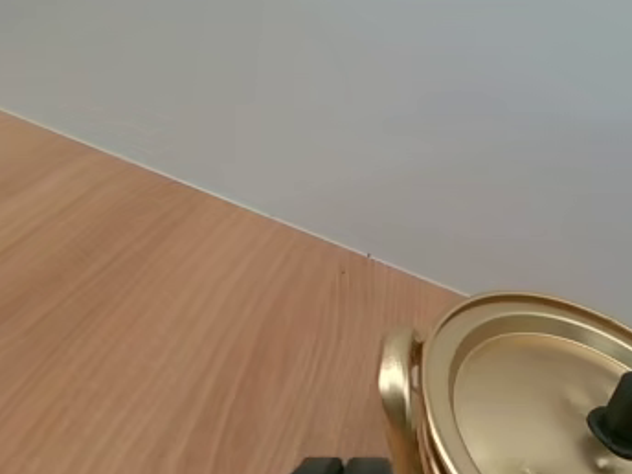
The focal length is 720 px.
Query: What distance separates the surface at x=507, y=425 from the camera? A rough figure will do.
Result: about 10 inches
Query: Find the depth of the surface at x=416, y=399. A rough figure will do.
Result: about 10 inches
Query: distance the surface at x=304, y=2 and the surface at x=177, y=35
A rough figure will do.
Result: about 3 inches
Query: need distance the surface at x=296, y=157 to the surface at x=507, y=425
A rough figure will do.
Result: about 11 inches
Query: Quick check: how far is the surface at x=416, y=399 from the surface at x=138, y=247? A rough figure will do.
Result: about 9 inches
